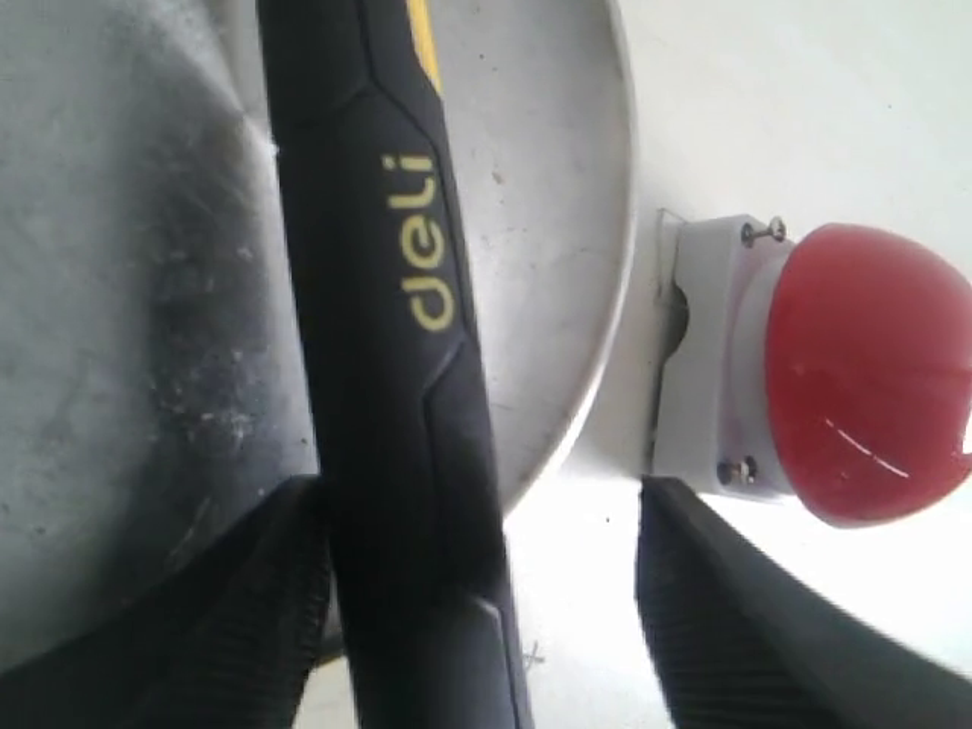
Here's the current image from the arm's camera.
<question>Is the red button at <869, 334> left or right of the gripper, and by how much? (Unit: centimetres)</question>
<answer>Maybe 9.9 centimetres to the right.</answer>
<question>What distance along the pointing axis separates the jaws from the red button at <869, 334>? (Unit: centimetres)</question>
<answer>8.2 centimetres or so.</answer>
